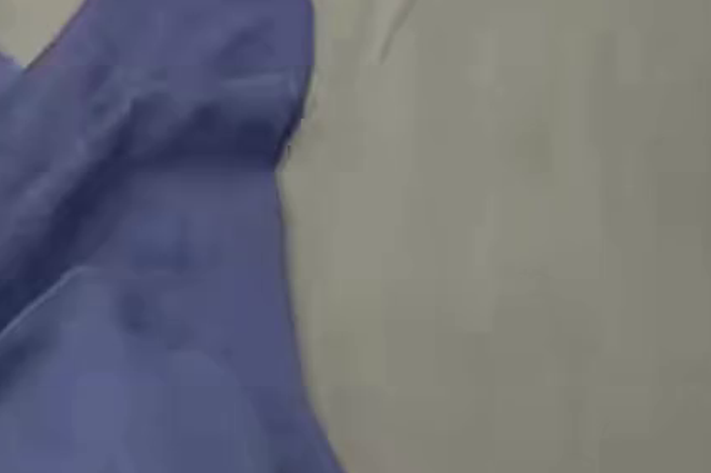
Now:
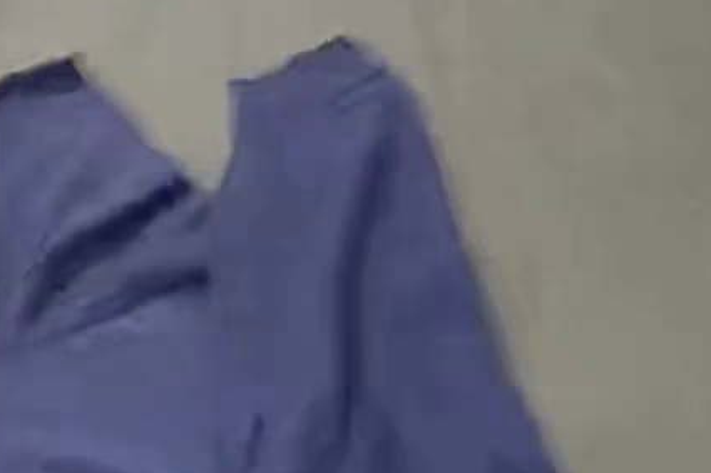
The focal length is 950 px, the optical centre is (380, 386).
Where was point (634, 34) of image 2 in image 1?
[641, 211]
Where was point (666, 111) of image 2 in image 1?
[653, 390]
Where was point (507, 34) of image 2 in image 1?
[452, 147]
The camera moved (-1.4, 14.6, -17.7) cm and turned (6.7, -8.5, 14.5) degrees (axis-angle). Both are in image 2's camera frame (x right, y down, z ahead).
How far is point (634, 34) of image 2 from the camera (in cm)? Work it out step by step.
Match in image 1: (641, 211)
Lens distortion: too large to triangulate
Depth ≈ 50.2 cm
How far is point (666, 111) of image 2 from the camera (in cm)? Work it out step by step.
Match in image 1: (653, 390)
Lens distortion: too large to triangulate
Depth ≈ 45.3 cm
